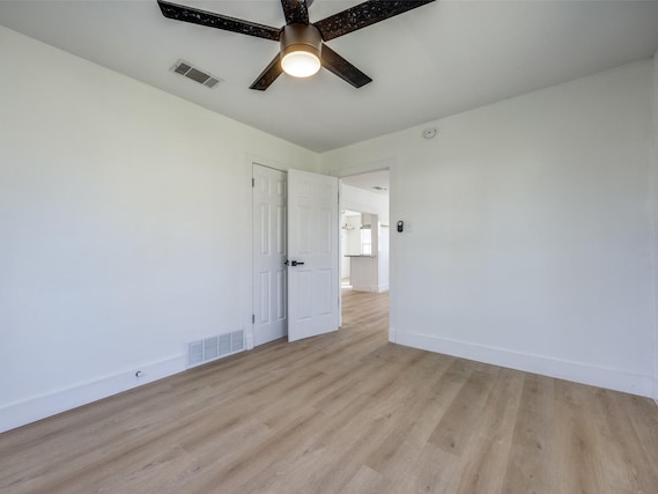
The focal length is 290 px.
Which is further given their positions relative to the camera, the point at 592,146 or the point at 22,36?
the point at 592,146

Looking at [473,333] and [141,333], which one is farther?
[473,333]

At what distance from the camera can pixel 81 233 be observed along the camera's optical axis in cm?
210

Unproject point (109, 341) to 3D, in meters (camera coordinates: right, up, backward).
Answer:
(-1.78, -0.76, -2.23)

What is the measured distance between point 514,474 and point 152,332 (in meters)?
2.74

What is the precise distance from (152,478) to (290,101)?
2.97 m

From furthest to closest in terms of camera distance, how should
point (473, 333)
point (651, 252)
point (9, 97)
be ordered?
point (473, 333)
point (651, 252)
point (9, 97)

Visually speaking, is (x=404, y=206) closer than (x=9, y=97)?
No

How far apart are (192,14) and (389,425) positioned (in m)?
2.62

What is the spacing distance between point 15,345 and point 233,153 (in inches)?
94.9

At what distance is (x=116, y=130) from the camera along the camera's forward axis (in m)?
2.29

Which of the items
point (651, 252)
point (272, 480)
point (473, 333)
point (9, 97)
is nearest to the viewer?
point (272, 480)

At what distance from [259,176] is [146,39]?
1.72m

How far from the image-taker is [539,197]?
277 centimetres

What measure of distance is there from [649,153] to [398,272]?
2.26 metres

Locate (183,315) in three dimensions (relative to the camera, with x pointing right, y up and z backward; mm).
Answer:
(-1421, -661, -2729)

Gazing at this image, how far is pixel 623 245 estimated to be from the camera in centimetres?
244

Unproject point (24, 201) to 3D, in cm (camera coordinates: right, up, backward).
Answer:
(-208, 31, -185)

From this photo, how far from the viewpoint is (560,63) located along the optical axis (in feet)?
7.75

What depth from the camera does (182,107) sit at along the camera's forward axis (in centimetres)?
272

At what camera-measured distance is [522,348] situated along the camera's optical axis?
112 inches

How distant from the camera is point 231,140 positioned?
125 inches

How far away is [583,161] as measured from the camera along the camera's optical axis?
258cm
